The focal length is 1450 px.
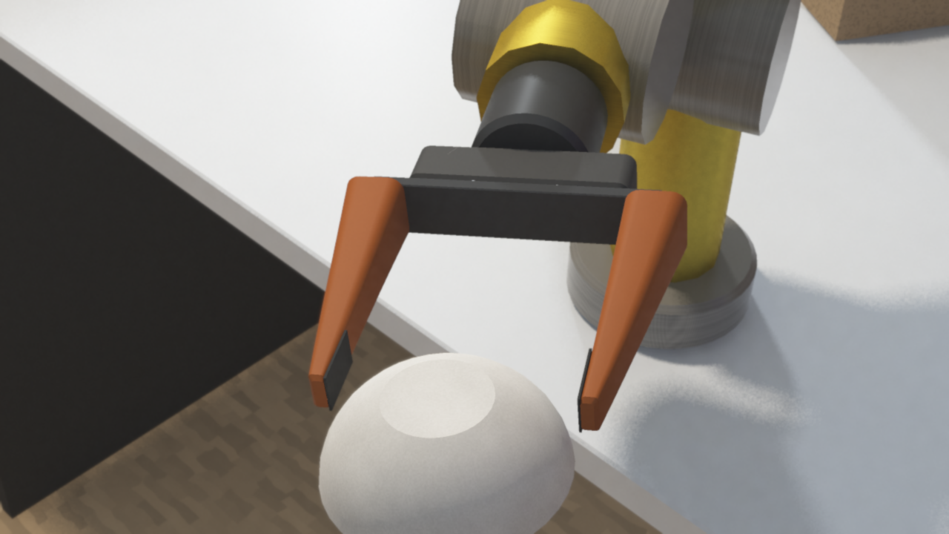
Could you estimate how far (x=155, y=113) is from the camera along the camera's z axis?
3.323ft

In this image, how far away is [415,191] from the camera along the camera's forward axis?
1.892ft

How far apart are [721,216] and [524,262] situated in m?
0.137

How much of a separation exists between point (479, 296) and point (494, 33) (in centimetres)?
25.4

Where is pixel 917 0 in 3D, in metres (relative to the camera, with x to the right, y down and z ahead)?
(0.337, -0.203, 1.102)

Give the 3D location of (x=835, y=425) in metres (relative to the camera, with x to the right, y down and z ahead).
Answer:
(0.202, 0.088, 0.809)

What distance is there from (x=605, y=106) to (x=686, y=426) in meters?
0.248

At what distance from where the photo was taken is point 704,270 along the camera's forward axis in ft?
2.779

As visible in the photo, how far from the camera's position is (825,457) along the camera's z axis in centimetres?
79.0

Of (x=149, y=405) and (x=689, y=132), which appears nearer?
(x=689, y=132)

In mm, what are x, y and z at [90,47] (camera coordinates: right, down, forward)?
(-285, -162, 1073)

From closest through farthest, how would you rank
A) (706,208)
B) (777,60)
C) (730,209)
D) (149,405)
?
(777,60) → (706,208) → (730,209) → (149,405)

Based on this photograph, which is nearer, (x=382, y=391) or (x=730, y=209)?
(x=382, y=391)

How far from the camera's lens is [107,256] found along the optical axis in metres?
1.577

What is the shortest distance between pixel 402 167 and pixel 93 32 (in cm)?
28.6

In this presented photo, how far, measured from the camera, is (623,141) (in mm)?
813

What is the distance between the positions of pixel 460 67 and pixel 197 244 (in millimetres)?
1051

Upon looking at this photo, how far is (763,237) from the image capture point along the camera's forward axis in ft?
3.052

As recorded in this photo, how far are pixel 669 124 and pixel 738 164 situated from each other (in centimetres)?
23.0

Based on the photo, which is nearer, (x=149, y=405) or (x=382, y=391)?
(x=382, y=391)

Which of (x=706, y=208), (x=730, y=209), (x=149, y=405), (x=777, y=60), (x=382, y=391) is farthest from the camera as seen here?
(x=149, y=405)

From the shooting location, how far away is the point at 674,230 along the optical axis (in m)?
0.539

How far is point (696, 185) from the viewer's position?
2.613ft
